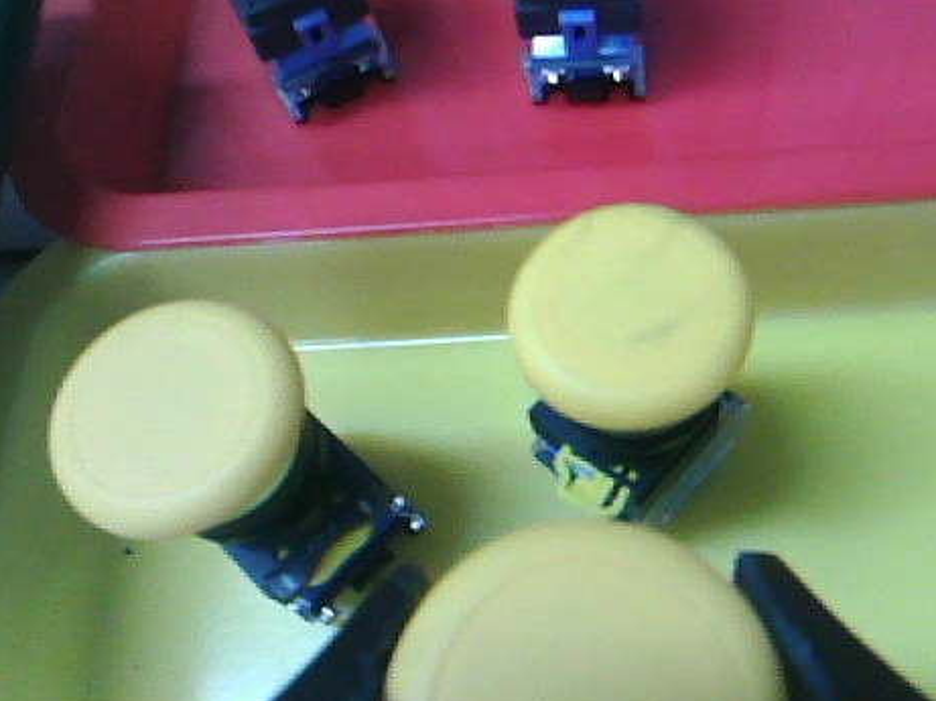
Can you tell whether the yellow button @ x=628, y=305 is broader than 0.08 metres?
No

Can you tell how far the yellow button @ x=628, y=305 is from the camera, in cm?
15.3 centimetres

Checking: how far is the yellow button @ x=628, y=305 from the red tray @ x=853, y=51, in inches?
5.6 inches

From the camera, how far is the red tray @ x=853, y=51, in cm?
25.9 centimetres

